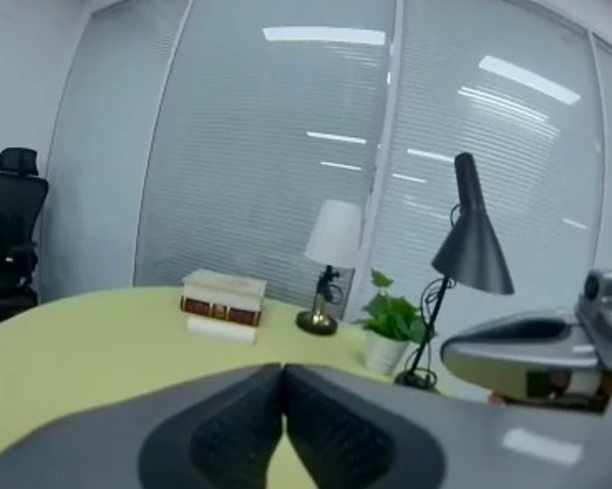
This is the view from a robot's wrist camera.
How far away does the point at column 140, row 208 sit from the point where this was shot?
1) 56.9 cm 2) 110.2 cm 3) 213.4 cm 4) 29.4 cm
2
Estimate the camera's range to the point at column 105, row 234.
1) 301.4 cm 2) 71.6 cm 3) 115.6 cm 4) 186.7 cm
3
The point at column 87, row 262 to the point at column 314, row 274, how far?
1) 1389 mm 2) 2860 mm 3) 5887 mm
1
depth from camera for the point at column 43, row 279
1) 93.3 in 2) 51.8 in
2
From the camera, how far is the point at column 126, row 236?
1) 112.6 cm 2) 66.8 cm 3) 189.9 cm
1
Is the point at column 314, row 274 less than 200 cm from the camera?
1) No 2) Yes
2
